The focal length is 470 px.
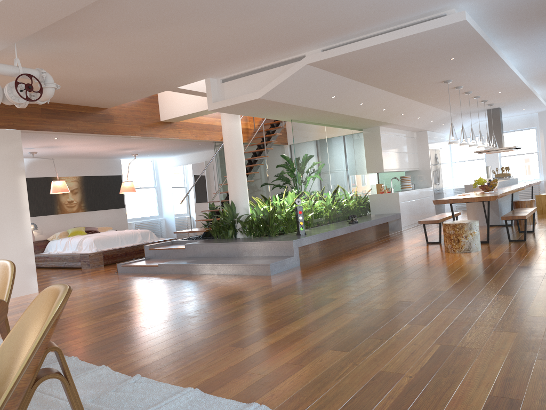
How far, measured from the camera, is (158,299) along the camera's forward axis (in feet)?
17.2

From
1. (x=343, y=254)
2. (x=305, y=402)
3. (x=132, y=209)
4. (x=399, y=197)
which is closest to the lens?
(x=305, y=402)

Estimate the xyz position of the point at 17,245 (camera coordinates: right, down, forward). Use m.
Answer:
(-3.47, 0.55, 6.41)

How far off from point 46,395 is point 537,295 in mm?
3617

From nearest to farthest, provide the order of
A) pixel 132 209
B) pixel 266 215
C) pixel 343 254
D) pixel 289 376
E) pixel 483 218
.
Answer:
pixel 289 376 < pixel 343 254 < pixel 266 215 < pixel 483 218 < pixel 132 209

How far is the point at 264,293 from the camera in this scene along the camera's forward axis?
4956mm

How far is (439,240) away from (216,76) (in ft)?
14.5

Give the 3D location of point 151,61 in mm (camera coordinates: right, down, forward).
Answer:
(-1418, -1666, 5503)

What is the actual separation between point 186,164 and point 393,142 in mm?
5448

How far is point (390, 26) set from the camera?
513 centimetres

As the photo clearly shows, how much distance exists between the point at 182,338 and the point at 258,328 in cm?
59

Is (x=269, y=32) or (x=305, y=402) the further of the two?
(x=269, y=32)

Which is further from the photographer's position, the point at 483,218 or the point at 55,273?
the point at 483,218

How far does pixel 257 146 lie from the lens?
11306mm

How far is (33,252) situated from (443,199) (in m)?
5.92

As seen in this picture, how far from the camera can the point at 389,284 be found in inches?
188

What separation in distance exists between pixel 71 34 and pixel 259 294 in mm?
3120

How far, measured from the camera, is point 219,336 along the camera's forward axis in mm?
3564

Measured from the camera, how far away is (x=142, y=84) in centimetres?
649

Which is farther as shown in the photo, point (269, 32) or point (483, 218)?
point (483, 218)

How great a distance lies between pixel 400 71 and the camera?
6.46 metres

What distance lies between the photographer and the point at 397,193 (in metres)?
10.1

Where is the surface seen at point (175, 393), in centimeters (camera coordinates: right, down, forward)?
(-53, 102, 257)
